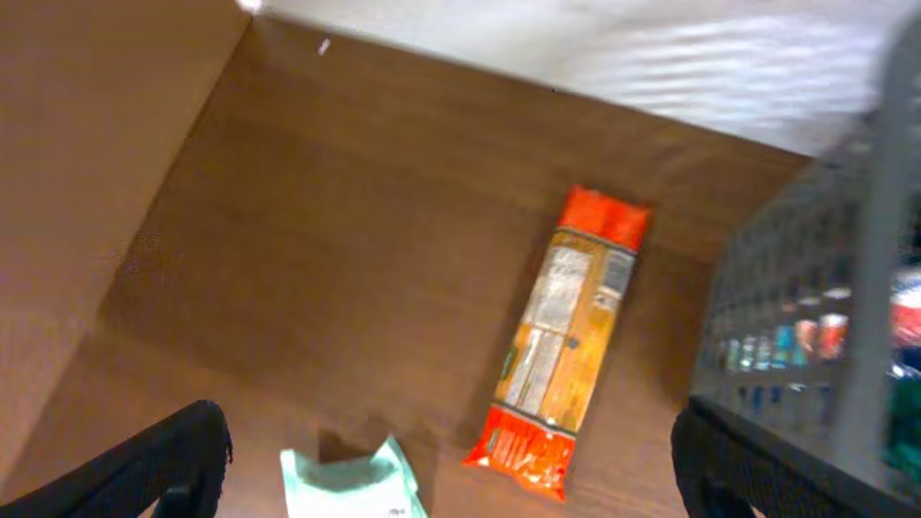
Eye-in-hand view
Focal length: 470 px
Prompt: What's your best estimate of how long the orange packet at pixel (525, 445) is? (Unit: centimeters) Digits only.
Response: 27.9

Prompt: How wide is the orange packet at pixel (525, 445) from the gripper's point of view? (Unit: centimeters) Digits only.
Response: 8.2

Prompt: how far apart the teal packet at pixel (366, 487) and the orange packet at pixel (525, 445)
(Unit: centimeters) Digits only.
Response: 14.4

